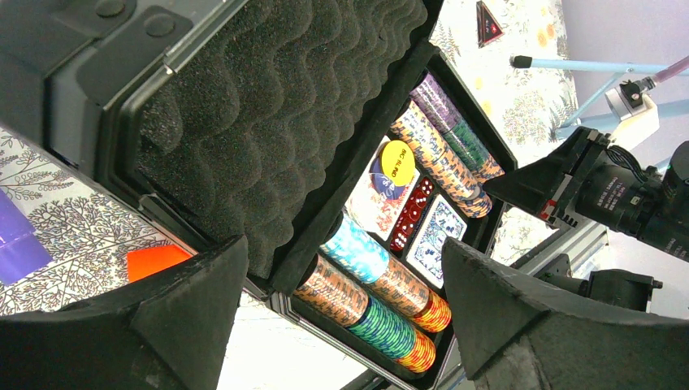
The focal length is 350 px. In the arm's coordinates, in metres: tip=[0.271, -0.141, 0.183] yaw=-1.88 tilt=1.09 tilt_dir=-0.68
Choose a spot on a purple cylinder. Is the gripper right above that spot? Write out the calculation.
Purple cylinder: at (24, 256)
Spot straight below the gripper: (266, 238)
Error right in the image ≈ -0.120 m
Error up in the image ≈ -0.011 m
Image right, in the arm's axes = (cos(yaw), sin(yaw)) = (cos(-1.88), sin(-1.88)) = (-0.304, -0.953)
Image up, in the arm's axes = (-sin(yaw), cos(yaw)) = (0.953, -0.304)
Move = error right * image right + error up * image up = -0.120 * (-0.304, -0.953) + (-0.011) * (0.953, -0.304) = (0.026, 0.118) m
Goal = tip + move = (0.271, -0.141) + (0.026, 0.118) = (0.297, -0.023) m
Distance to move = sqrt(0.026^2 + 0.118^2) = 0.121 m
Lined up (within 0.02 m)? 0.121 >= 0.02, so no
